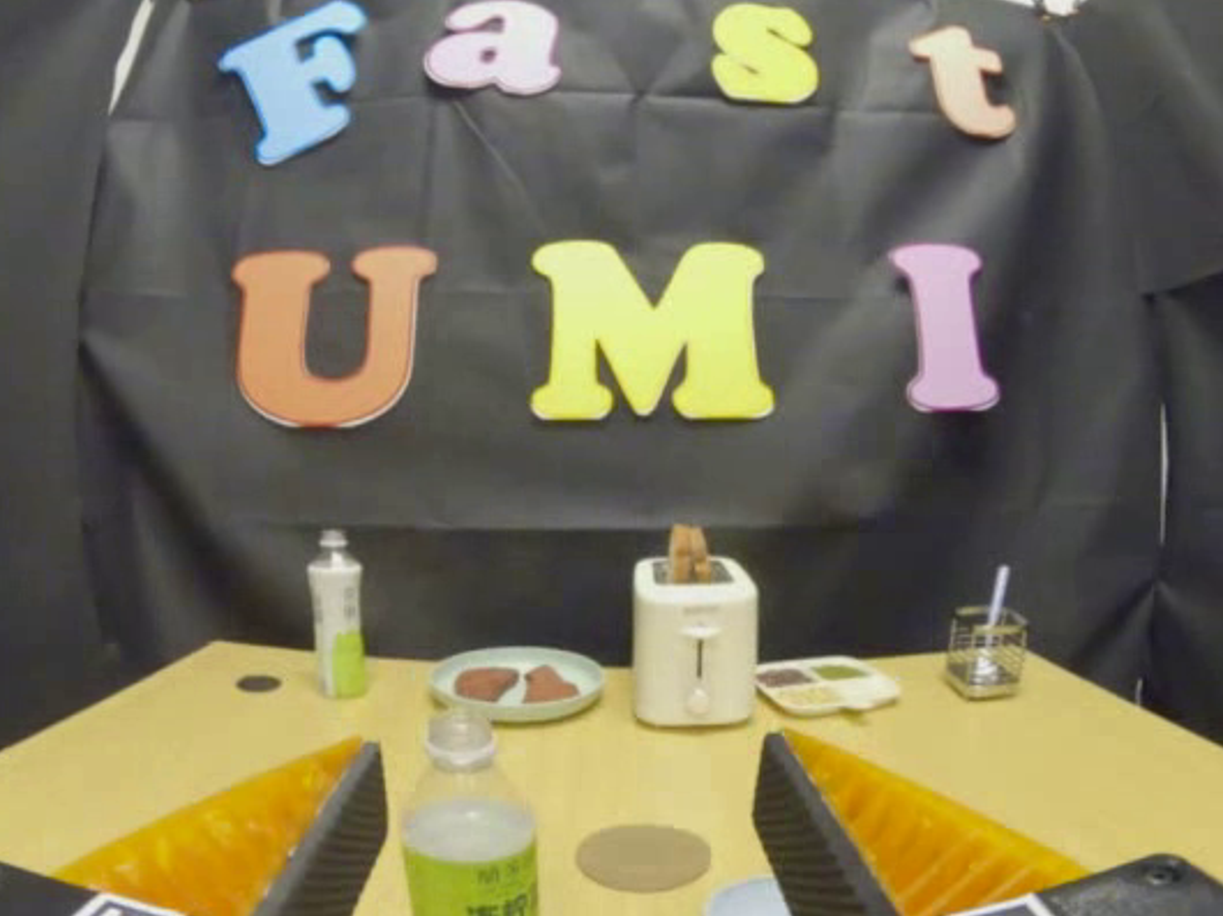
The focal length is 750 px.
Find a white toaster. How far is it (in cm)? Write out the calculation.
Pixel: (691, 617)
Edges: (633, 641), (755, 641)
Apparent size = 755 − 633 = 122 px
Real size ≈ 12.1 cm
Depth = focal length × real size ÷ apparent size = 750 × 12.1 ÷ 122 = 74.4 cm
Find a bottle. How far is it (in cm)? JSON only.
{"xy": [464, 824], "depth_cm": 26.2}
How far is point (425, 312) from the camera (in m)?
1.018
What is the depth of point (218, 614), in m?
0.982
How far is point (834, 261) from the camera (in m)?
1.036
